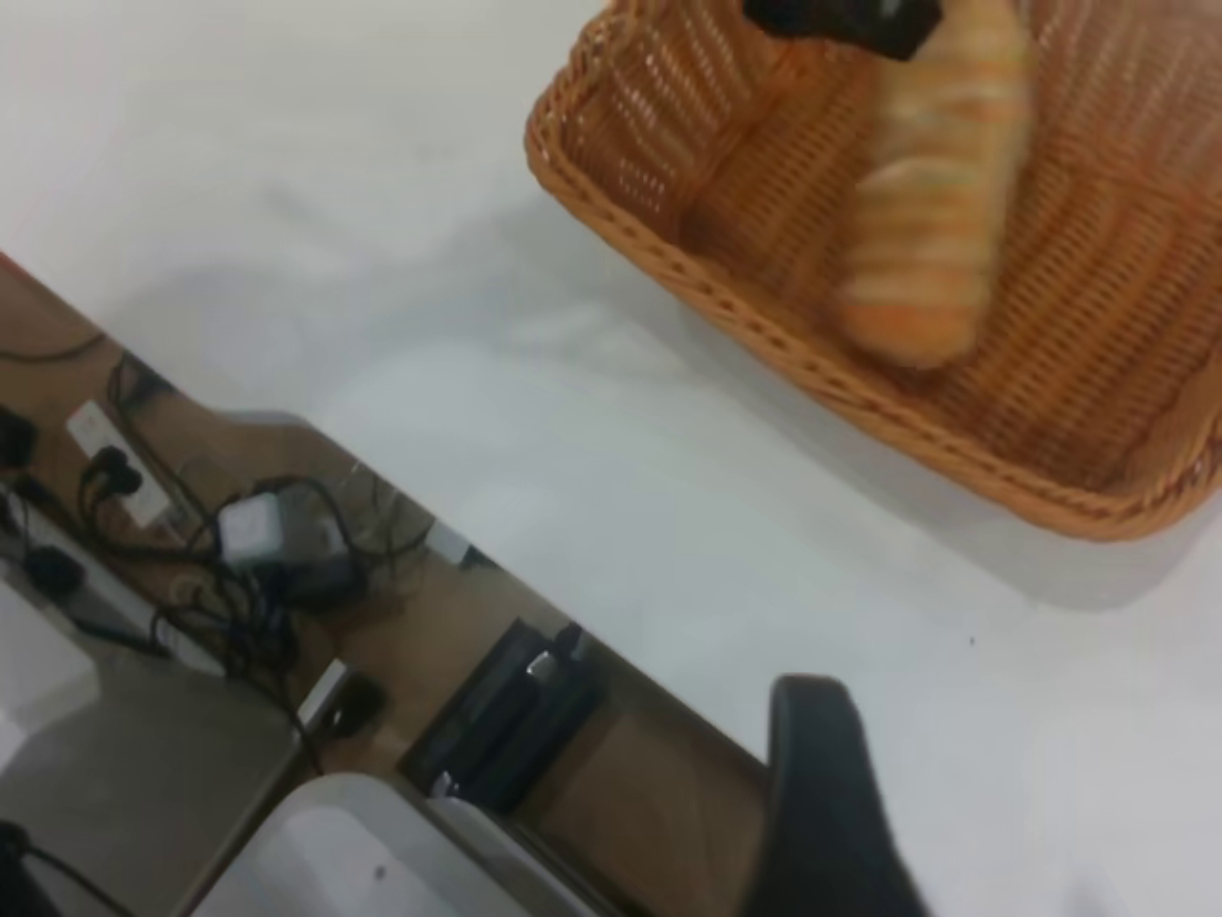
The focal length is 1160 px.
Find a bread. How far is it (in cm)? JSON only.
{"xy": [936, 193], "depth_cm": 44.3}
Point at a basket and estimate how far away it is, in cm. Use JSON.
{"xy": [764, 323], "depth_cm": 42.2}
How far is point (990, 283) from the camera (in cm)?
44.5
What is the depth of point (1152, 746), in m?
0.42
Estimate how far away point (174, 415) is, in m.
1.72
